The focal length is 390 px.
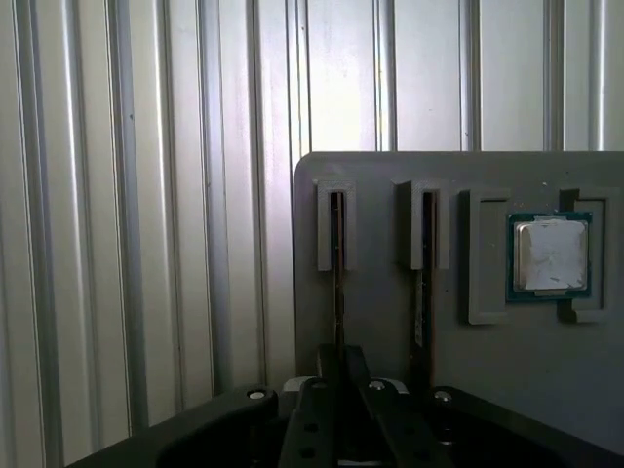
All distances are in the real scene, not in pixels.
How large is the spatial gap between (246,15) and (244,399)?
15.7cm

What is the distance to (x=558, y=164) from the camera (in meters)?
0.167

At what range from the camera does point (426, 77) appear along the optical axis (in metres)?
0.173

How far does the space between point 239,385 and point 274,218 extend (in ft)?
0.258

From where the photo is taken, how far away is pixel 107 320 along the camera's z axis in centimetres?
17.4

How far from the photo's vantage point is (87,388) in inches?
6.91

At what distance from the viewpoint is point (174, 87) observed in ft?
0.558

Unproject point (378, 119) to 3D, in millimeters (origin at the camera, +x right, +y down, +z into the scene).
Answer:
(30, -54, 173)

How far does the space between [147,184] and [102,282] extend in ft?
0.160

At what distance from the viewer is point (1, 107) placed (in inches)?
6.63

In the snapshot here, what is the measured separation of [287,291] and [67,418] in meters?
0.118

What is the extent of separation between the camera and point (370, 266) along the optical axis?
6.54 inches

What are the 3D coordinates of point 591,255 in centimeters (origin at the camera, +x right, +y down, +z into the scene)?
(11.8, 0.7, 16.1)

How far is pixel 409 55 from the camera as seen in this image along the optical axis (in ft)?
0.564

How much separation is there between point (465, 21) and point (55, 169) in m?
0.196

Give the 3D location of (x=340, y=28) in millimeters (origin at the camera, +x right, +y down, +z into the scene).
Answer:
(12, -94, 171)

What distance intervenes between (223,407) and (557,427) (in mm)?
159

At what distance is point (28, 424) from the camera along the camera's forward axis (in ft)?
0.576
